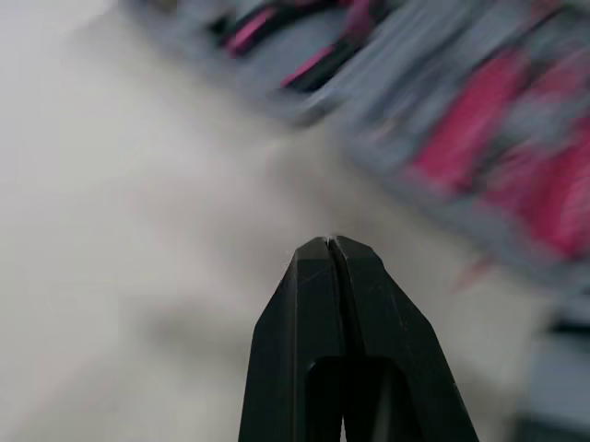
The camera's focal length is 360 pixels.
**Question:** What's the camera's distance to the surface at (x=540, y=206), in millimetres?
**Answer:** ~156 mm

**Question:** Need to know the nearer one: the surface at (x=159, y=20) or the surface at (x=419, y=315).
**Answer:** the surface at (x=419, y=315)

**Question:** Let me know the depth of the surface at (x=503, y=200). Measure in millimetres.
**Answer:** ~153 mm

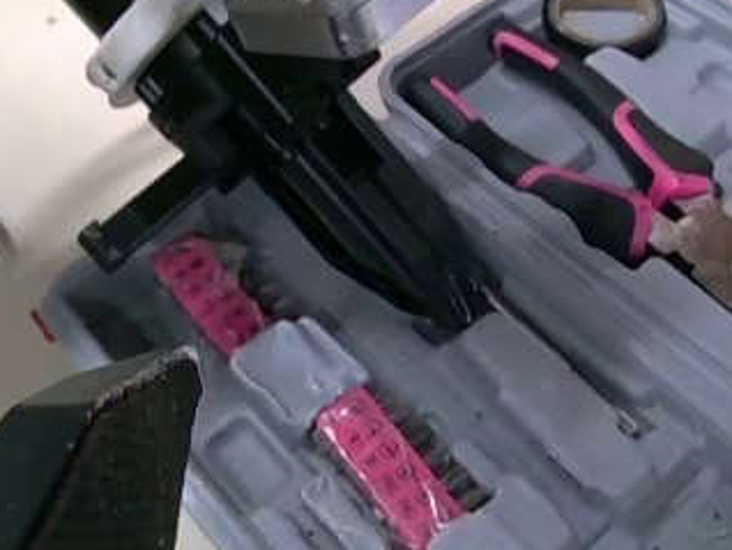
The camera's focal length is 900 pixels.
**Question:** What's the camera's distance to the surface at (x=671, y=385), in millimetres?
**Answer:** ~234 mm

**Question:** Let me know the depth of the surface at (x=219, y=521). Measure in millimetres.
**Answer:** ~235 mm

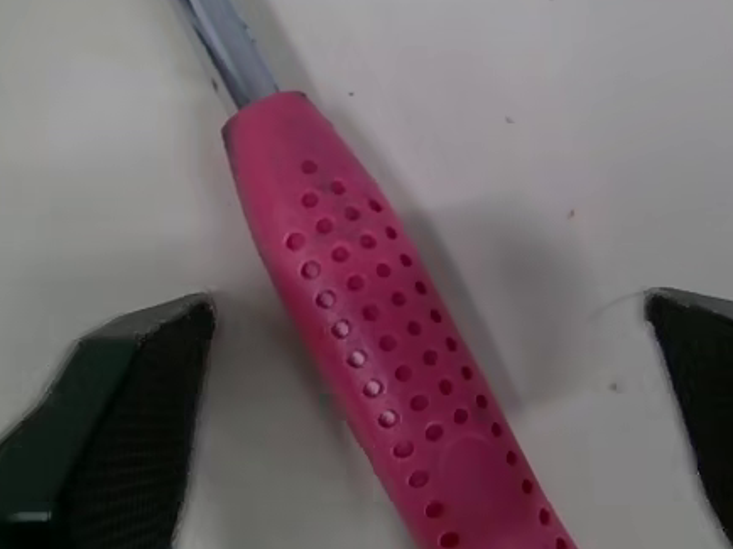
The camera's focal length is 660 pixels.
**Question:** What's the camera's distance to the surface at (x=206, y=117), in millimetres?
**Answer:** ~103 mm

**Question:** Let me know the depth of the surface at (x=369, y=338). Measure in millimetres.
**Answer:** ~89 mm

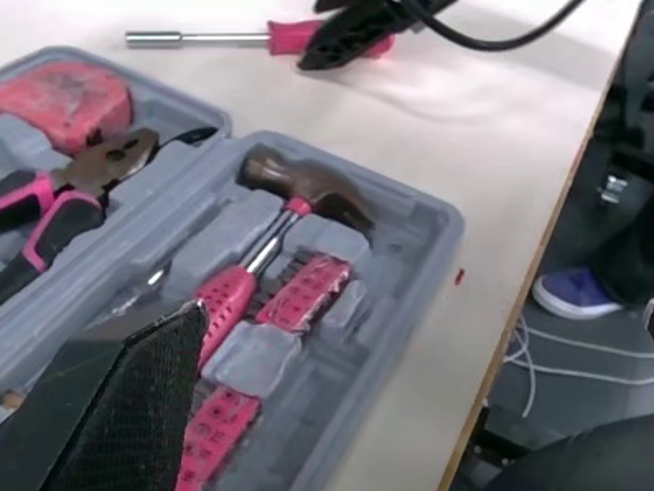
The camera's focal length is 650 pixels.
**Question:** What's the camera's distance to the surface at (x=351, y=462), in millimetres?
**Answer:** ~236 mm

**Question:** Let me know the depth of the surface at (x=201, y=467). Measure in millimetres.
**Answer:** ~208 mm

